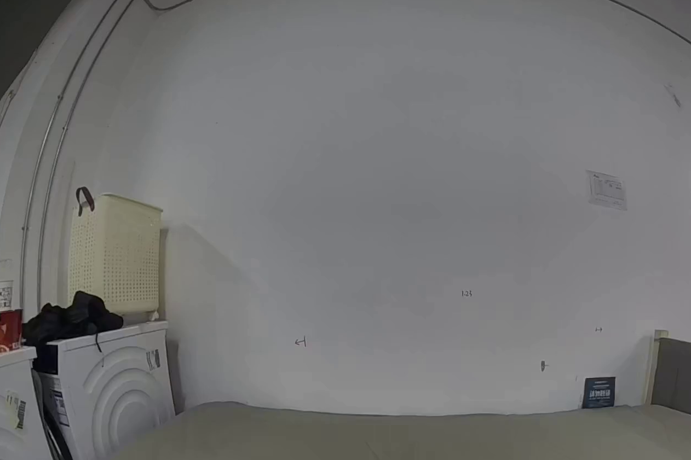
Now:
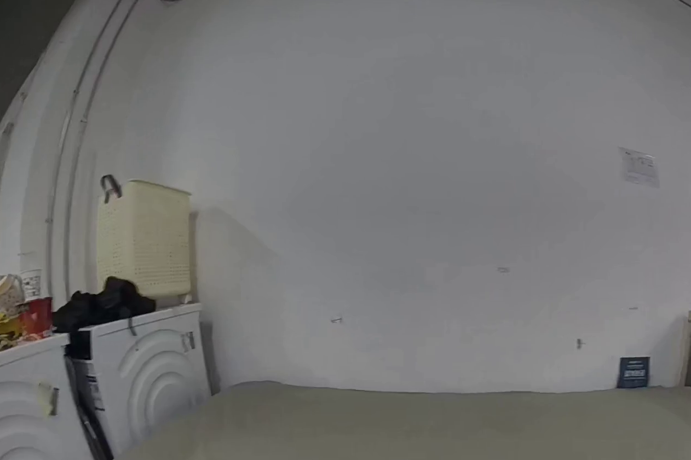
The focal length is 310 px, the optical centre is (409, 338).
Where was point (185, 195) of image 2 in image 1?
[157, 211]
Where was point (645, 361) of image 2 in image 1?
[611, 381]
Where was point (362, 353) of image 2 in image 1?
[325, 375]
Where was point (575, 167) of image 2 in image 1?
[541, 190]
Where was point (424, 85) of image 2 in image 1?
[394, 107]
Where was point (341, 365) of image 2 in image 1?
[305, 387]
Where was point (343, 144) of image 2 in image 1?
[312, 166]
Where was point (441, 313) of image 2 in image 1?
[403, 336]
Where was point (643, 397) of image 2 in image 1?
[609, 417]
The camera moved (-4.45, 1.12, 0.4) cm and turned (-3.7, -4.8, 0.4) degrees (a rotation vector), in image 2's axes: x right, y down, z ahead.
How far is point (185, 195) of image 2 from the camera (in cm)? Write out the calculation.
Same point in image 1: (157, 211)
Lens distortion: too large to triangulate
Estimated depth ≈ 101.1 cm
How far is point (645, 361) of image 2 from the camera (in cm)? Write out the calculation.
Same point in image 1: (611, 381)
Lens distortion: too large to triangulate
Estimated depth ≈ 113.4 cm
